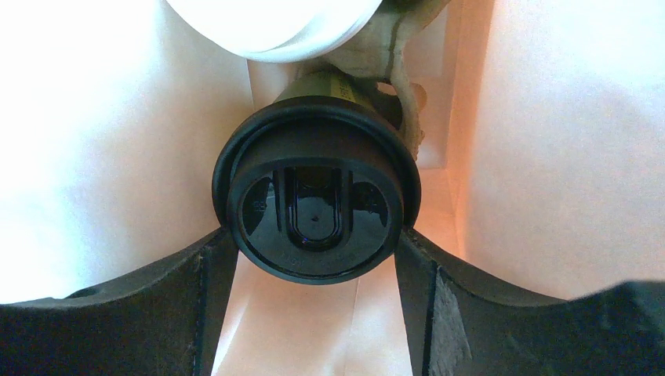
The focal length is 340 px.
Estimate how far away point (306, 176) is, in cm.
13.1
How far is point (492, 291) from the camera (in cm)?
7.3
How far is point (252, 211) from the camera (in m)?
0.13
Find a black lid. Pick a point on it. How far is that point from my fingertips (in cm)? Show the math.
Where the fingertips would meet: pixel (315, 231), depth ≈ 14.9 cm
Black lid: pixel (317, 182), depth ≈ 13.2 cm
Forward = object depth − fingertip depth = 13.2 − 14.9 = -1.7 cm
Right of the fingertips ≈ 0.2 cm
Down from the fingertips ≈ -2.1 cm
Total distance = √(forward² + right² + down²) = √((-1.7)² + 0.2² + (-2.1)²) = 2.7 cm
